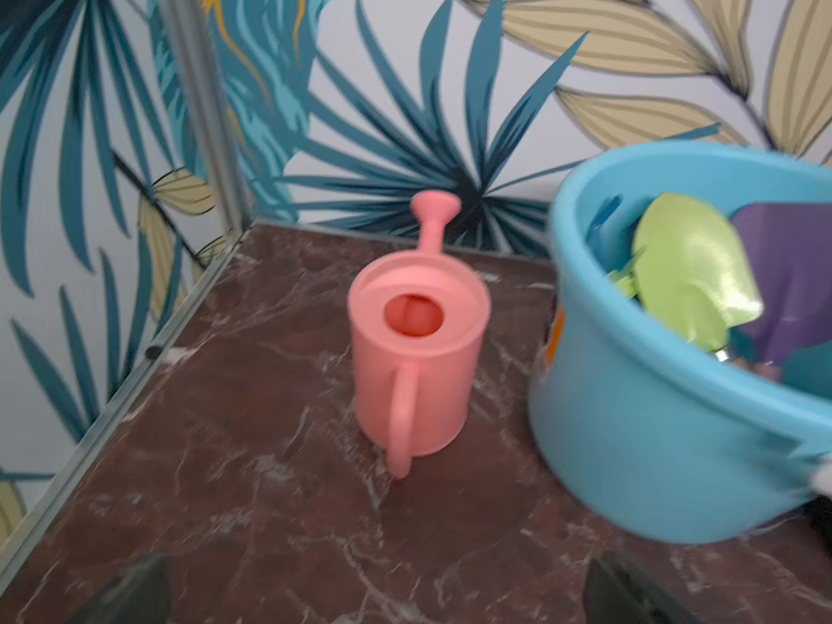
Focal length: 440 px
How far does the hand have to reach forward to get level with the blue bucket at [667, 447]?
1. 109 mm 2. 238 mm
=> 1
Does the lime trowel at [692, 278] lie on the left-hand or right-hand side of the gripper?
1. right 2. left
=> 1
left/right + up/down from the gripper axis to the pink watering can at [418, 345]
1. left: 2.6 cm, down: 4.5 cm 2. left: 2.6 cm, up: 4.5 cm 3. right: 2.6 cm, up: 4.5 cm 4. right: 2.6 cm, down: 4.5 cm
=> 4
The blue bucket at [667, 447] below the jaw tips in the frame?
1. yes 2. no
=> 2
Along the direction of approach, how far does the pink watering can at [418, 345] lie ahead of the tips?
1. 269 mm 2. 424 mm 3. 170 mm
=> 3
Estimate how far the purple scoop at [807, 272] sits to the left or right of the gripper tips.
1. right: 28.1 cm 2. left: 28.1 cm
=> 1
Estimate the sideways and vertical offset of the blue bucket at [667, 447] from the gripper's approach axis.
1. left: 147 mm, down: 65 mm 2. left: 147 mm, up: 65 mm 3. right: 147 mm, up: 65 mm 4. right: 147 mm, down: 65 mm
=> 4
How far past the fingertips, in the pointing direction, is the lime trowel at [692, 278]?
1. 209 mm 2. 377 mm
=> 1
